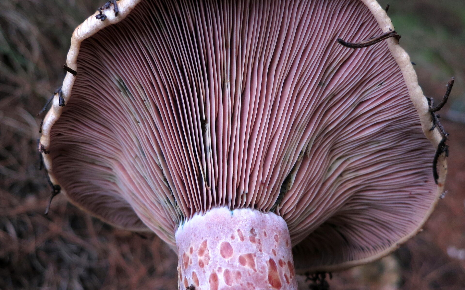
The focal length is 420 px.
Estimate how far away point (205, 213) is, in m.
0.093
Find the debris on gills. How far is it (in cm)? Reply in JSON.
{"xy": [370, 40], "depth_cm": 8.1}
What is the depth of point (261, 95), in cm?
8.9
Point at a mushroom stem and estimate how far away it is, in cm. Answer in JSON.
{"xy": [235, 251], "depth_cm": 8.8}
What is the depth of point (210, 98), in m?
0.088
